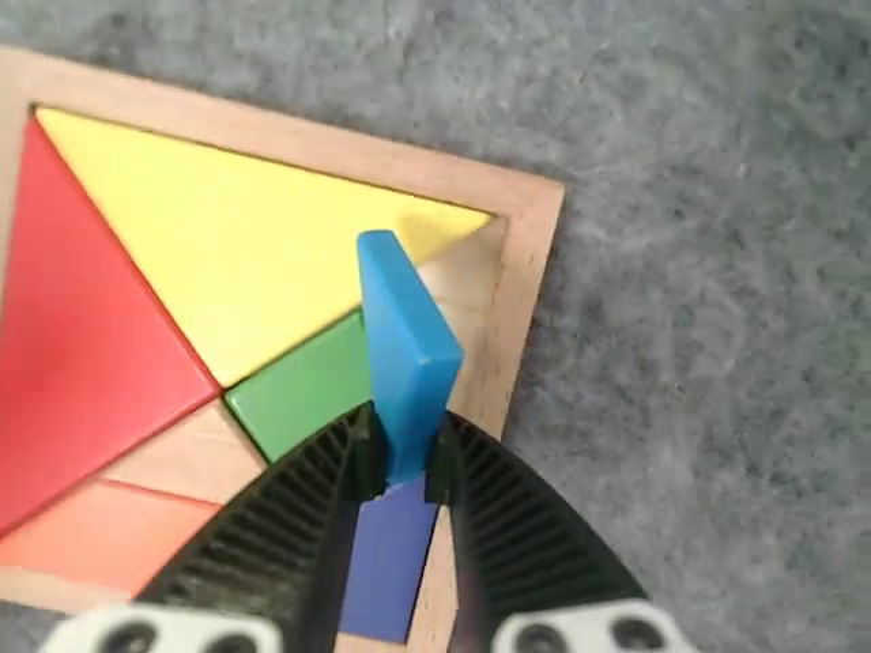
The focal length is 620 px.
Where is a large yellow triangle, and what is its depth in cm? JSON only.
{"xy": [240, 241], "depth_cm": 13.5}
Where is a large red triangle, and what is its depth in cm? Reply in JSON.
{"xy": [98, 367], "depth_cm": 13.7}
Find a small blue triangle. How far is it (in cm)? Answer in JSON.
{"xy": [415, 411], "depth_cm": 10.7}
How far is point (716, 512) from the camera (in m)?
0.150
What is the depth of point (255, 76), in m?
0.136
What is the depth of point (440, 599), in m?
0.148
